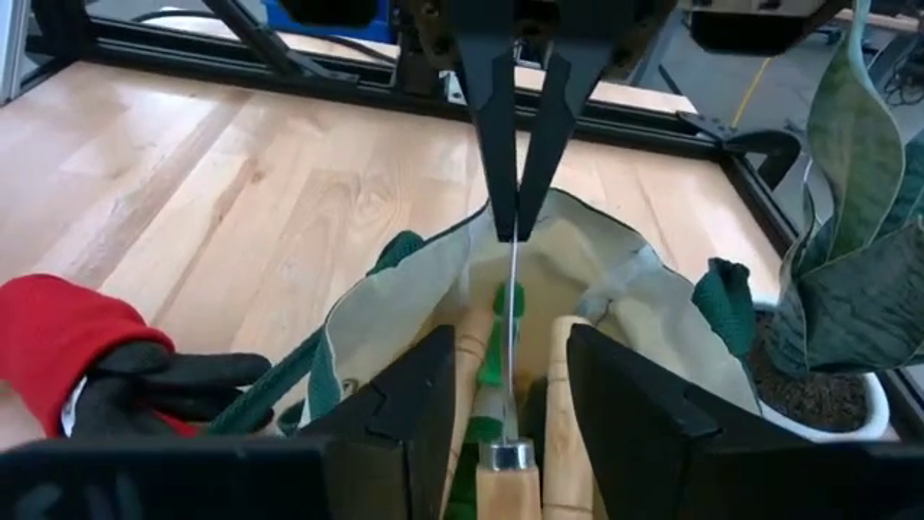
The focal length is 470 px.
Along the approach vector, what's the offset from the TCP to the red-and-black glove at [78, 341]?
approximately 8.7 cm

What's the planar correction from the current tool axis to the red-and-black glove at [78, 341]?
left: 18.3 cm and down: 5.1 cm

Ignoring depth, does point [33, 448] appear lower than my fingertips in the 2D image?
yes

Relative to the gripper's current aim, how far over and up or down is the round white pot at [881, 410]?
right: 20.0 cm and down: 9.6 cm

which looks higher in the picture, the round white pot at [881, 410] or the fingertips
the fingertips

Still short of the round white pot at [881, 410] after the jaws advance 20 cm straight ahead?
no

